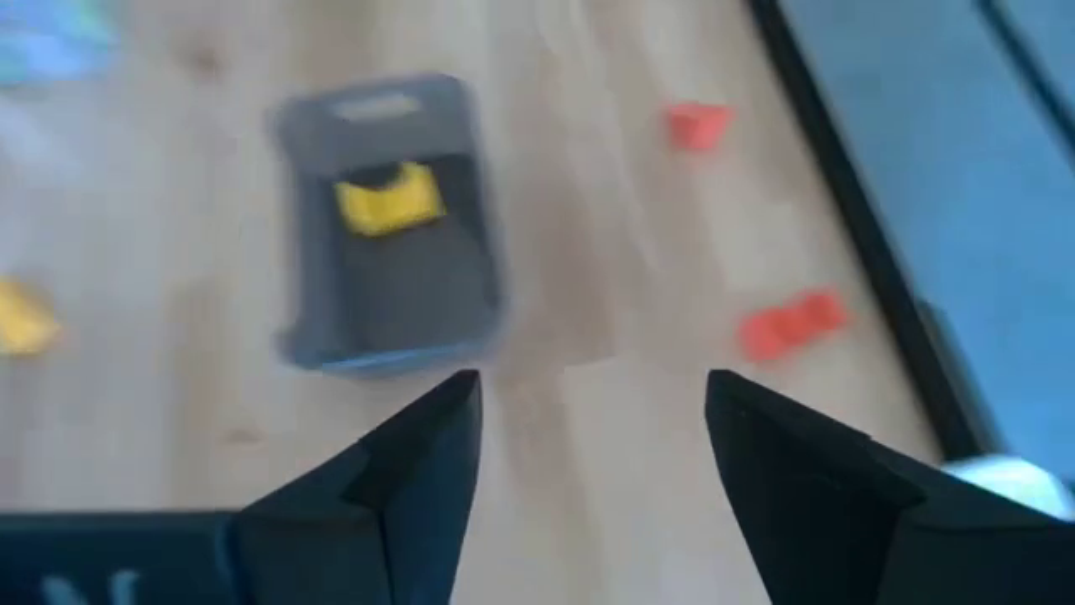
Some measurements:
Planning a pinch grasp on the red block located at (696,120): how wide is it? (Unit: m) 0.046 meters
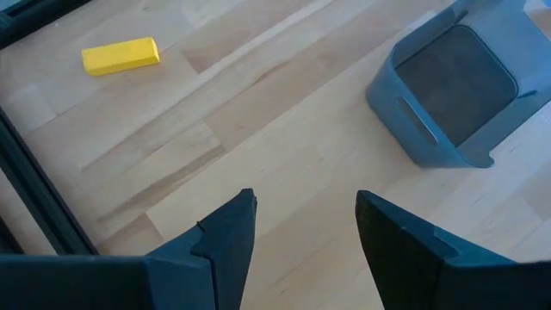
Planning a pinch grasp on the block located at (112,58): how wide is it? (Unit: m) 0.028 meters
